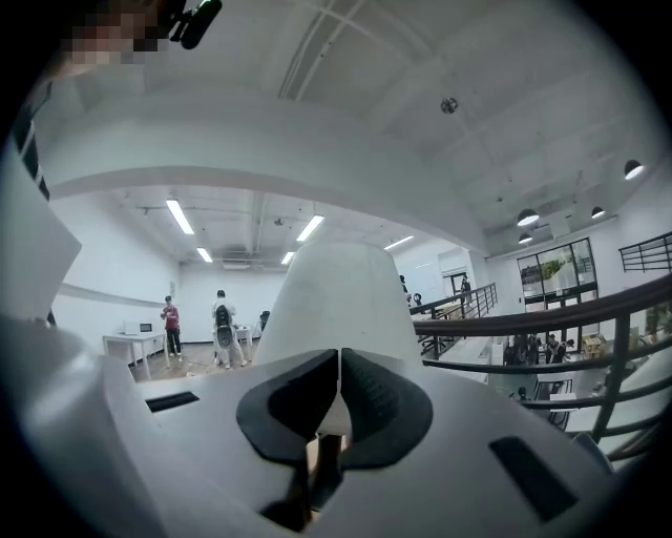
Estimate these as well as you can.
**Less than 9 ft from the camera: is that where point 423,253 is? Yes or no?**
No.

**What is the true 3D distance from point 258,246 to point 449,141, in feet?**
20.9 ft.

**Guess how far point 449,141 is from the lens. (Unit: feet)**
7.1 ft.

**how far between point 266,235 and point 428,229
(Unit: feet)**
16.4 ft.

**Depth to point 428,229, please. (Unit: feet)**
8.5 ft.

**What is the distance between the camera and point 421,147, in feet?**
7.9 ft.

